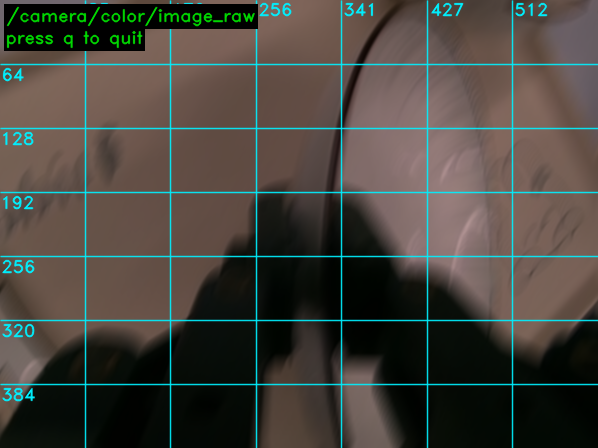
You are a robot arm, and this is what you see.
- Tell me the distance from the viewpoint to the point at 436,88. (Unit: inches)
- ~7.3 in
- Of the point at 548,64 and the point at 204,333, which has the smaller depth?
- the point at 204,333
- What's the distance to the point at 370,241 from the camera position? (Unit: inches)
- ~3.4 in
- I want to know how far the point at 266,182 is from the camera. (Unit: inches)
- ~7.6 in
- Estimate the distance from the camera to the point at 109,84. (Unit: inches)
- ~6.5 in
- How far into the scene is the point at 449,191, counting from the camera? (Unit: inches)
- ~8.0 in
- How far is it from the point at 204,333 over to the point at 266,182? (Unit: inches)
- ~5.3 in
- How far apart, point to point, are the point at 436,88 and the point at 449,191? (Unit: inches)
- ~1.9 in
